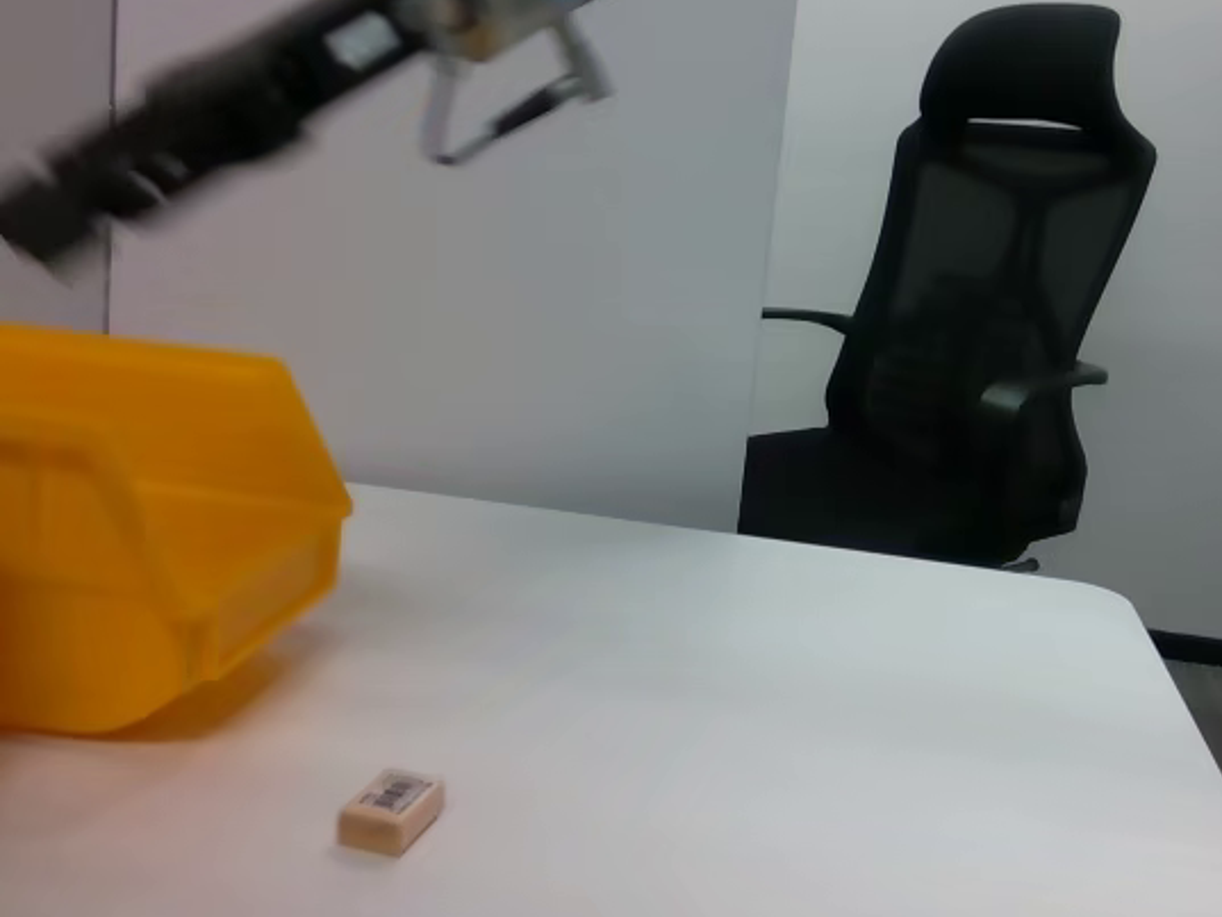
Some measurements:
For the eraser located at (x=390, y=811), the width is 0.9 inches.
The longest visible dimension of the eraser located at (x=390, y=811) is 1.3 inches.
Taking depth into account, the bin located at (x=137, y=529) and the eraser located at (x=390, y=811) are 4.9 inches apart.
